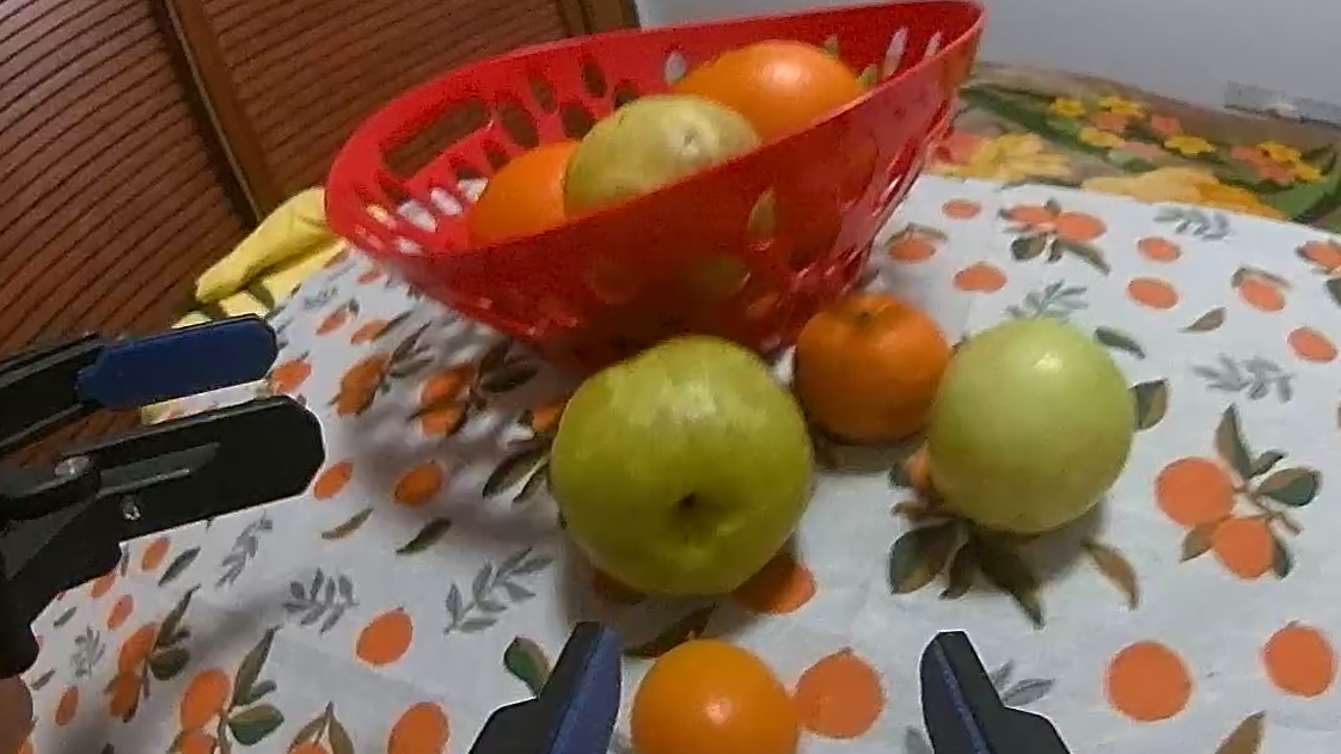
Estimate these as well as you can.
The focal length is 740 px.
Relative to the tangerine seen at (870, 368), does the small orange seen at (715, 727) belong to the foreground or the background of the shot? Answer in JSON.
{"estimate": "the foreground"}
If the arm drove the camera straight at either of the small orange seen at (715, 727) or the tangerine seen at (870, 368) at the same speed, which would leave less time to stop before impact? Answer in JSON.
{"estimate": "the small orange"}
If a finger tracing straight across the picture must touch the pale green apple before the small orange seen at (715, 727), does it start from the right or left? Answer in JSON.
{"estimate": "right"}
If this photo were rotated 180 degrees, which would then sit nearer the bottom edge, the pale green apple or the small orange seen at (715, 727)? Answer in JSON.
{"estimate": "the pale green apple"}
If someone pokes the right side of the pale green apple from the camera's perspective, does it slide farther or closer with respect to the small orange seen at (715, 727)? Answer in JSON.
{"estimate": "closer"}
